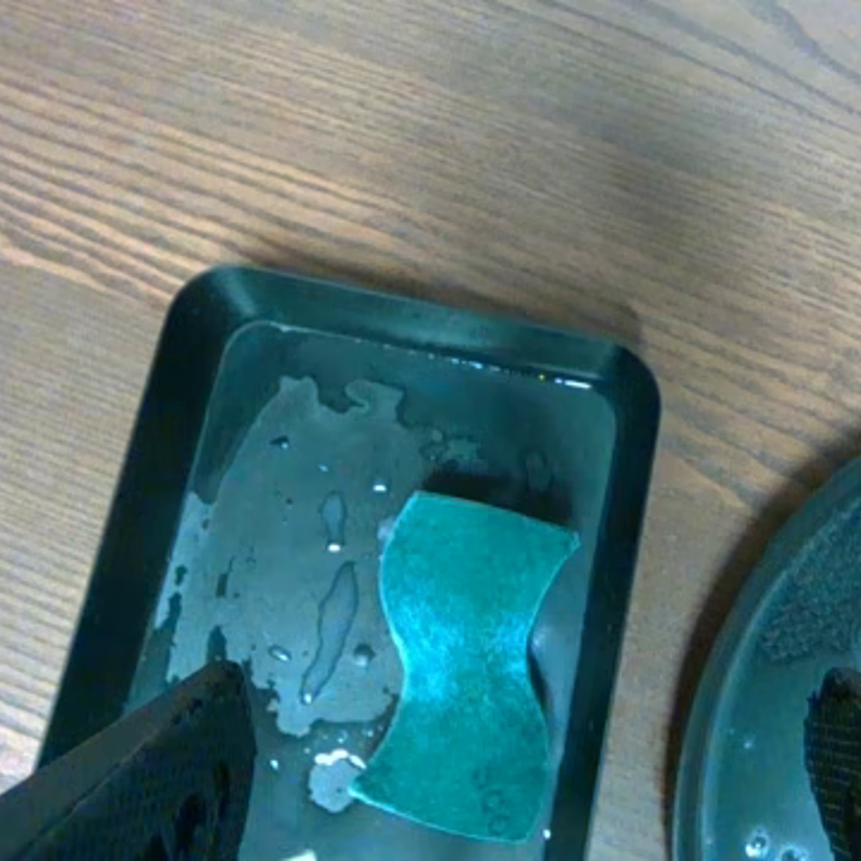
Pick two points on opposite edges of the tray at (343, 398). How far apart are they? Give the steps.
Actual span ~ 19.1 cm
Edges: (107, 532), (619, 640)
Span in the image = sqrt((619 - 107)**2 + (640 - 532)**2) = 523 px
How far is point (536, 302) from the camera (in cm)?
34.0
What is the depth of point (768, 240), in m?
0.352
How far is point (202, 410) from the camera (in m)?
0.315
